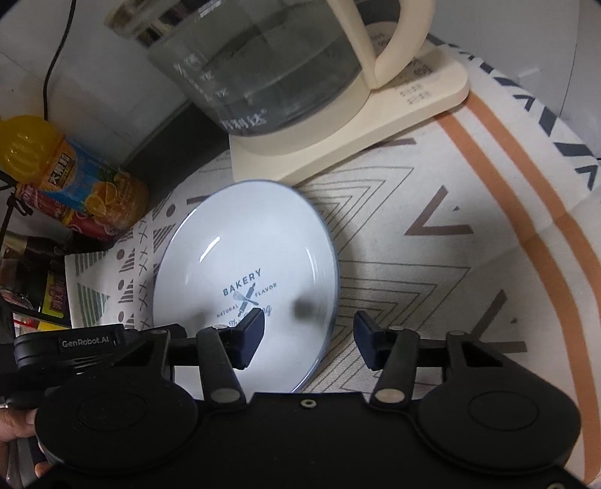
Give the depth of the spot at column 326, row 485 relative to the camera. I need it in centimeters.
3.3 centimeters
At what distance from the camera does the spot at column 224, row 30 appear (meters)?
0.118 meters
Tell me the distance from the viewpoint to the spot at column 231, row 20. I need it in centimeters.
11.4 centimeters
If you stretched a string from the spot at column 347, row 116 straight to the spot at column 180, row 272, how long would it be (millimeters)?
198 millimeters
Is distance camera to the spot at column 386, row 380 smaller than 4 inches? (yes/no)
yes
